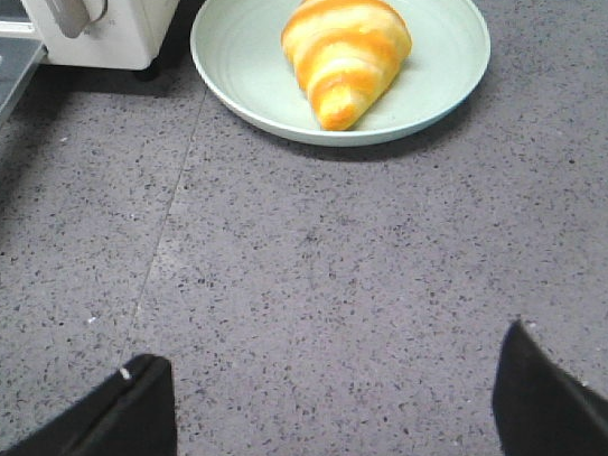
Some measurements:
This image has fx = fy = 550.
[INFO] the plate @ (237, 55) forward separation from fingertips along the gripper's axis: 308 mm.
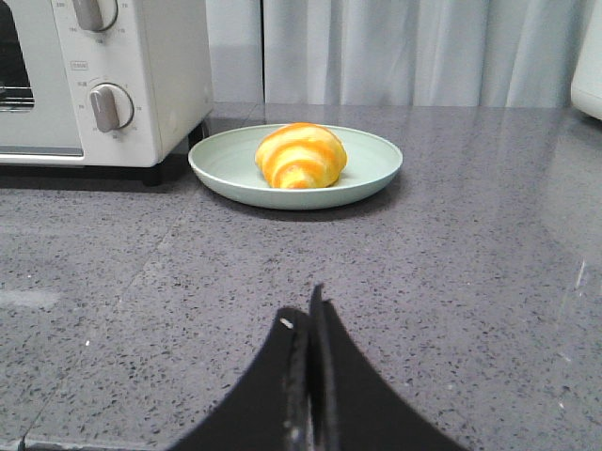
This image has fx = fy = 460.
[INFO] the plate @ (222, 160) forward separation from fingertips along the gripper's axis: 348 mm.
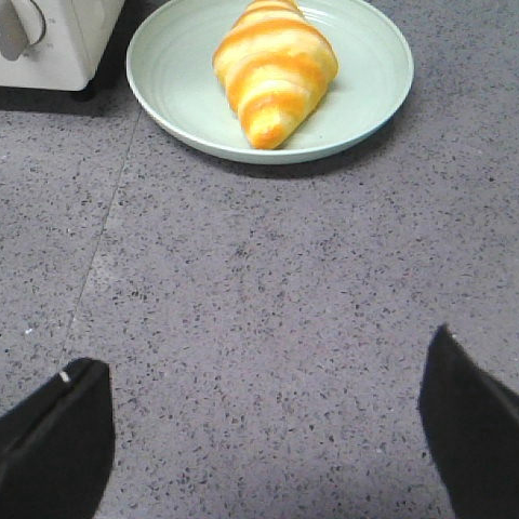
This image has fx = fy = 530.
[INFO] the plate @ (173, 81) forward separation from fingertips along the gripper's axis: 306 mm.
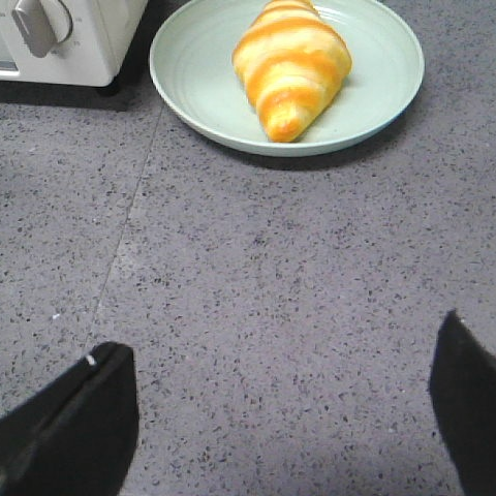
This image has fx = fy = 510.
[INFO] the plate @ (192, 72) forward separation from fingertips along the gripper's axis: 310 mm.
